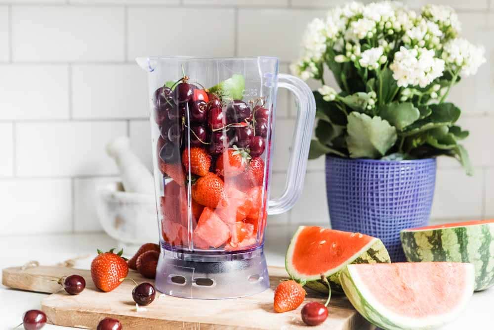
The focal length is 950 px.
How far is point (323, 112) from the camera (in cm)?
115.0
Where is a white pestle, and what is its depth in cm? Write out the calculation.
Position in the image: (130, 167)
Endpoints: (113, 139), (147, 193)
Apparent span = √((147 - 113)² + (193 - 139)²) = 64 px
True span ≈ 8.0 cm
Depth = focal length × true span / apparent span = 950 × 8.0 / 64 = 118.8 cm
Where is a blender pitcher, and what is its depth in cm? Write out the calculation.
Position in the image: (220, 169)
Endpoints: (210, 298), (227, 59)
Apparent span = √((227 - 210)² + (298 - 59)²) = 240 px
True span ≈ 24.3 cm
Depth = focal length × true span / apparent span = 950 × 24.3 / 240 = 96.2 cm
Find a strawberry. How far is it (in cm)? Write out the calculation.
Position in the image: (108, 270)
Endpoints: (100, 289), (120, 250)
Apparent span = √((120 - 100)² + (289 - 250)²) = 44 px
True span ≈ 4.6 cm
Depth = focal length × true span / apparent span = 950 × 4.6 / 44 = 99.3 cm
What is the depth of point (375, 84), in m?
1.118
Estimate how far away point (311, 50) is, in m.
1.138
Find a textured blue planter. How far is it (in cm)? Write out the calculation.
Position in the image: (380, 197)
Endpoints: (327, 192), (432, 202)
Apparent span = √((432 - 327)² + (202 - 192)²) = 105 px
True span ≈ 12.5 cm
Depth = focal length × true span / apparent span = 950 × 12.5 / 105 = 113.1 cm
